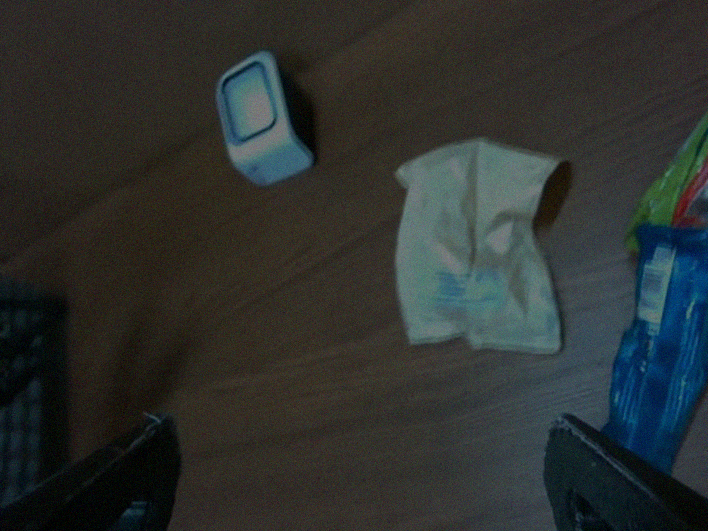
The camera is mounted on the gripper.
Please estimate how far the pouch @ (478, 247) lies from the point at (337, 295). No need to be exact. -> 17cm
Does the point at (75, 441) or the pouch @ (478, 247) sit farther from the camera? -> The point at (75, 441)
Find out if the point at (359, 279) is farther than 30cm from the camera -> Yes
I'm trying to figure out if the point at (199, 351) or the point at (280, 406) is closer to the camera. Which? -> The point at (280, 406)
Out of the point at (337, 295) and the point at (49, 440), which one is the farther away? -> The point at (49, 440)
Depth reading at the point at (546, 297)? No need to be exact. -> 37cm
